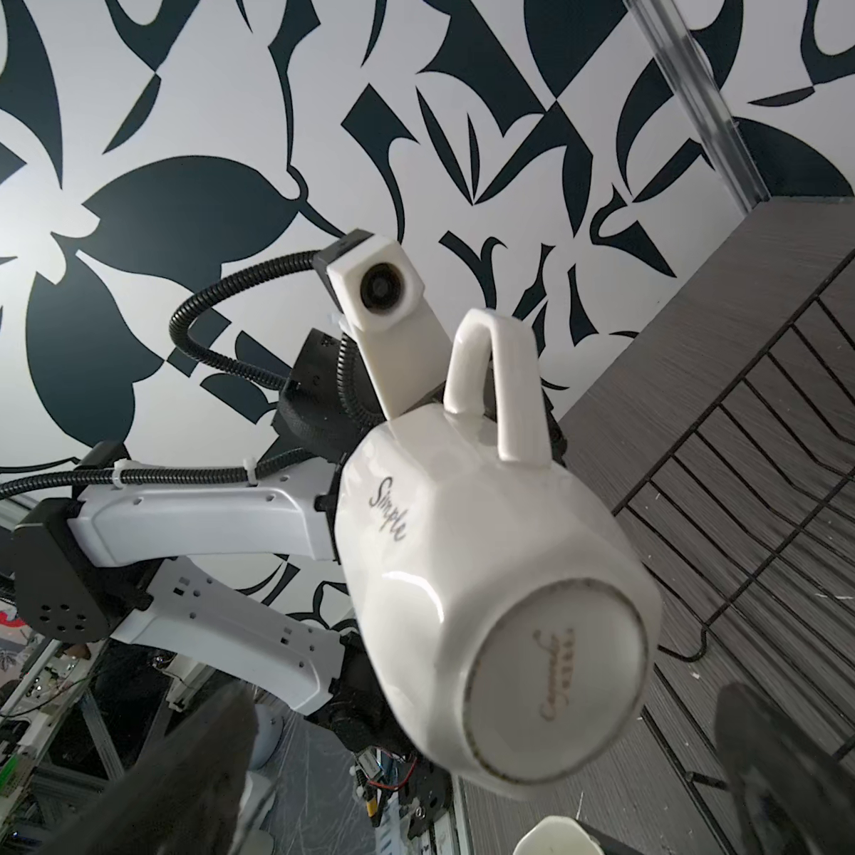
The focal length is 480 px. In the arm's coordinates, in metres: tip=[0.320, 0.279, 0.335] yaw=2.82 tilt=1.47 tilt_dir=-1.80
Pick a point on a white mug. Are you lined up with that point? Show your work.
White mug: at (506, 598)
Where the gripper would land, going straight down: (481, 704)
Gap right in the image ≈ 0.015 m
Gap up in the image ≈ 0.010 m
Image right, in the arm's axes = (cos(yaw), sin(yaw)) = (cos(2.82), sin(2.82)) = (-0.949, 0.316)
Image up, in the arm's axes = (-sin(yaw), cos(yaw)) = (-0.316, -0.949)
Move = gap right × image right + gap up × image up = 0.015 × (-0.949, 0.316) + 0.010 × (-0.316, -0.949) = (-0.017, -0.005) m
New position = tip + move = (0.320, 0.279) + (-0.017, -0.005) = (0.303, 0.274) m
Length of the move = √((-0.017)² + (-0.005)²) = 0.018 m
Lined up (within 0.02 m)? 0.018 < 0.02, so yes
